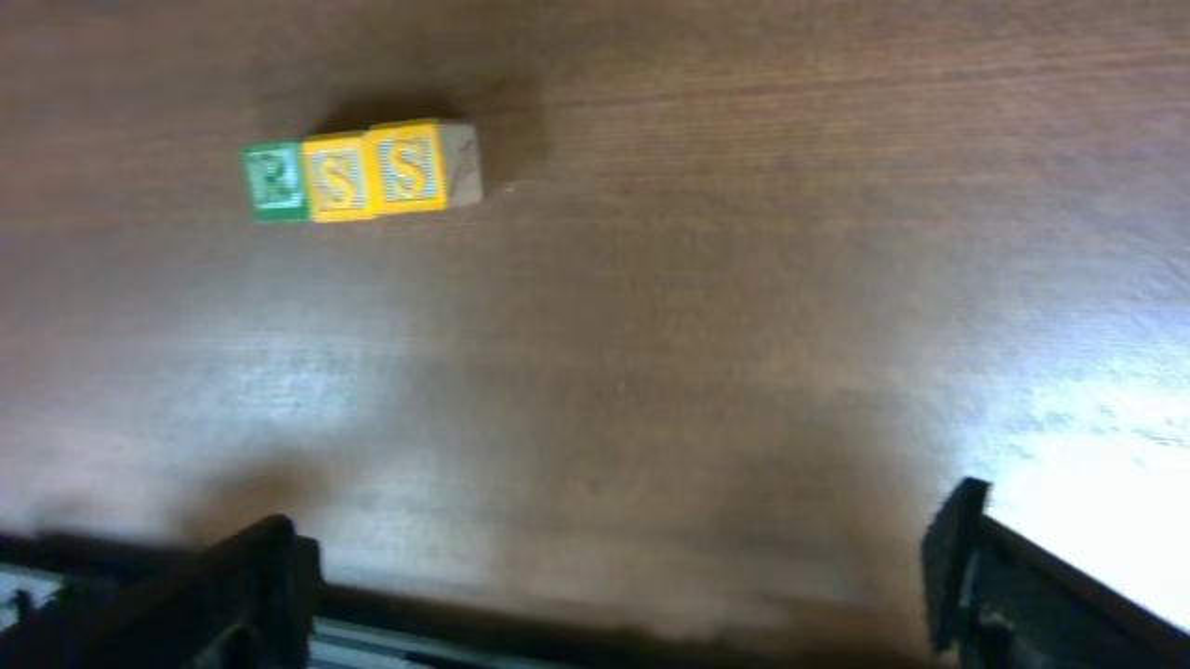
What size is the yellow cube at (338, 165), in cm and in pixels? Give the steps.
Physical span ≈ 3.2 cm
Edge pixels: (335, 134), (345, 220)
Span in the image = sqrt((345 - 335)^2 + (220 - 134)^2) = 87 px
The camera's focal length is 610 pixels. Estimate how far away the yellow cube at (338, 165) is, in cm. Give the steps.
Distance from the camera = focal length * physical span / span in the image = 610 * 3.2 / 87 = 22.4 cm
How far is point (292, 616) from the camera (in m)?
0.088
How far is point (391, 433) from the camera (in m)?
0.300
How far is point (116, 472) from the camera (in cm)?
37.4
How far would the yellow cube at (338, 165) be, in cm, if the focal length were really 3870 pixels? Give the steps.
Distance from the camera = focal length * physical span / span in the image = 3870 * 3.2 / 87 = 142.3 cm
